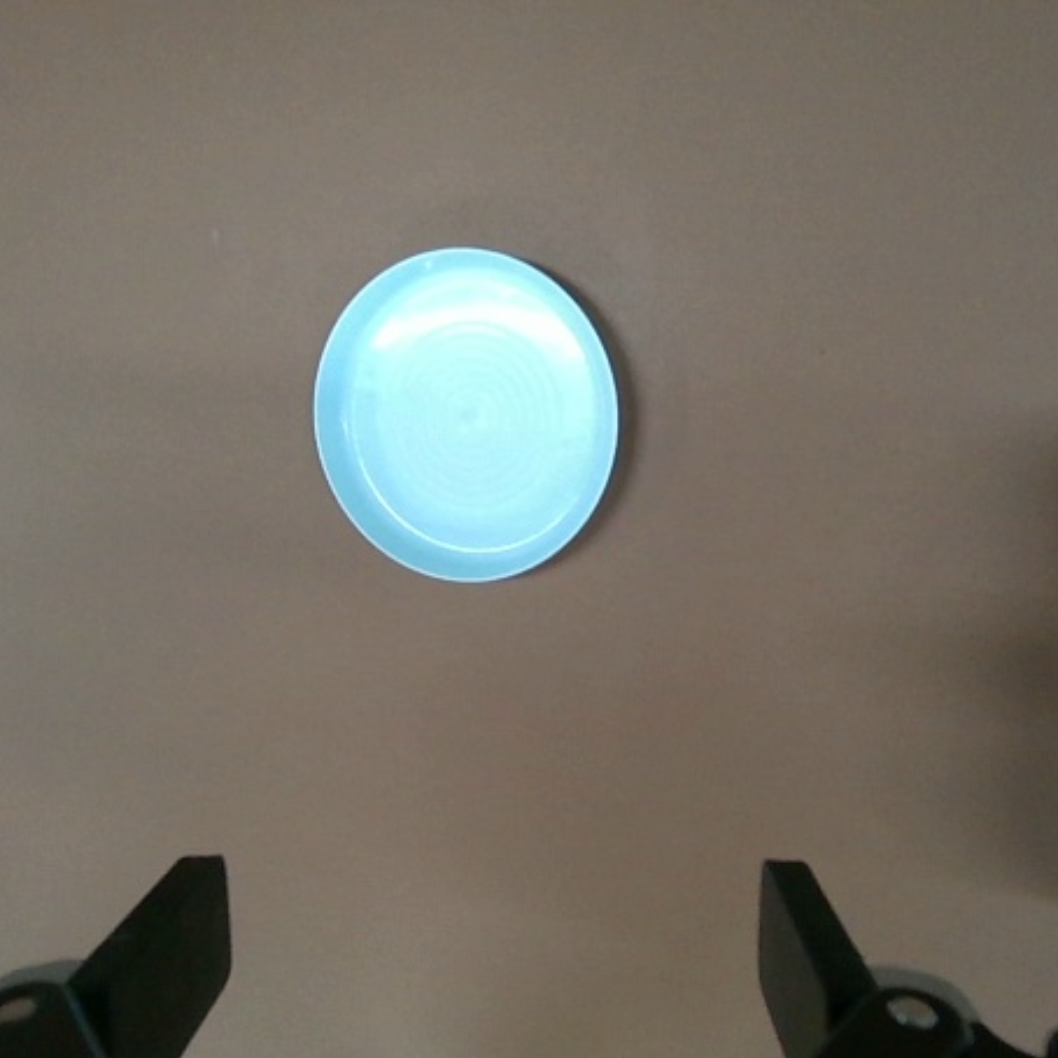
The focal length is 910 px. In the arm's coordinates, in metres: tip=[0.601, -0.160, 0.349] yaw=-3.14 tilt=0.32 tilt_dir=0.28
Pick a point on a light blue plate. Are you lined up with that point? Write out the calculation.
Light blue plate: at (462, 383)
Where the gripper would land: (726, 573)
Gap right in the image: about -0.149 m
Gap up in the image: about 0.106 m
Image right, in the arm's axes = (cos(yaw), sin(yaw)) = (cos(-3.14), sin(-3.14)) = (-1.000, -0.002)
Image up, in the arm's axes = (-sin(yaw), cos(yaw)) = (0.002, -1.000)
Move = gap right * image right + gap up * image up = -0.149 * (-1.000, -0.002) + 0.106 * (0.002, -1.000) = (0.149, -0.106) m
Goal = tip + move = (0.601, -0.160) + (0.149, -0.106) = (0.750, -0.266) m
Length of the move = sqrt(0.149^2 + (-0.106)^2) = 0.183 m
Lined up (within 0.02 m)? 0.183 >= 0.02, so no
